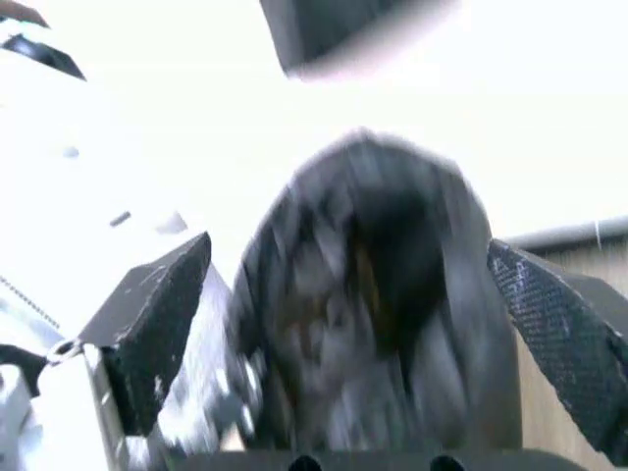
Q: distance from camera to the spot at pixel (254,23)?
A: The depth is 0.475 meters.
Q: please estimate depth for the spot at pixel (396,99)
A: The depth is 0.480 meters.
Q: Check which of the spot at pixel (194,138) and the spot at pixel (516,82) is farther from the camera.
A: Farther: the spot at pixel (194,138)
Q: Between the spot at pixel (226,72) and the spot at pixel (194,138), what's the distance?
A: Estimated: 0.144 meters.
Q: What's the distance to the spot at pixel (226,72) from the camera position?
A: About 0.533 meters from the camera.
Q: Please report the distance between the lens and the spot at pixel (166,88).
A: It's roughly 0.584 meters from the lens.
